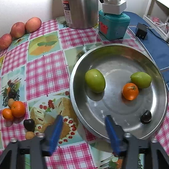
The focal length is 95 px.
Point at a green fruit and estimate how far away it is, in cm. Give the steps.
Position in the image: (95, 82)
Edges: (90, 69), (101, 92)
Size in pixels = √((101 - 90)² + (92 - 69)²) = 25 px
True size ≈ 5.2 cm
Depth = focal length × true size / size in pixels = 95 × 5.2 / 25 = 19.8 cm
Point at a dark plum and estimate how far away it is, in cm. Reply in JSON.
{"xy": [146, 116], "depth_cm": 16.7}
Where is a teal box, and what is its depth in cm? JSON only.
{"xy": [113, 24], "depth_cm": 20.0}
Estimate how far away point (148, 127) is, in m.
0.160
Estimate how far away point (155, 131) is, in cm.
14.0
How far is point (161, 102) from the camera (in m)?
0.171
